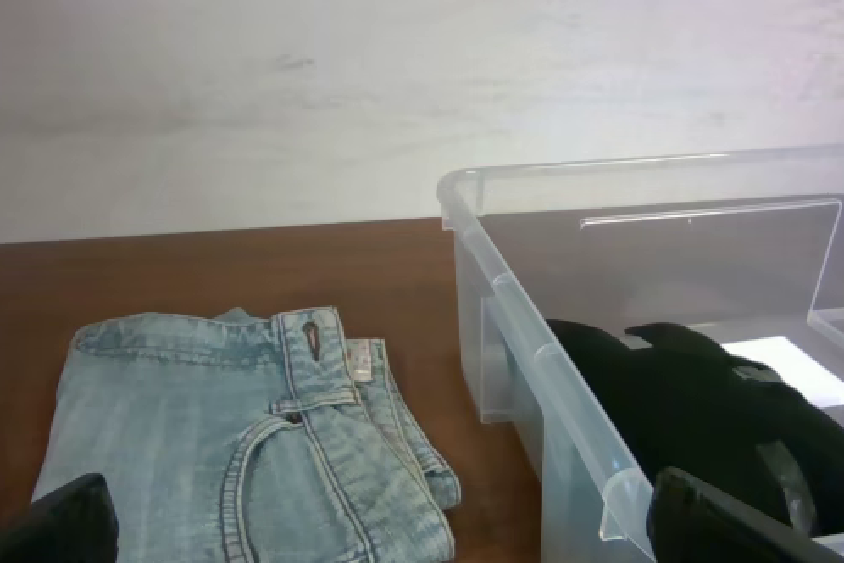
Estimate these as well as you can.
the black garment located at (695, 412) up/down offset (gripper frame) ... down: 0.083 m
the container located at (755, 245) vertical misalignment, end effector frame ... down: 0.058 m
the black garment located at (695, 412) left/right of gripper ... right
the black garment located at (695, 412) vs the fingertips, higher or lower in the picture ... higher
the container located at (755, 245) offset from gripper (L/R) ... right: 0.261 m
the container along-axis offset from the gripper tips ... 0.296 m
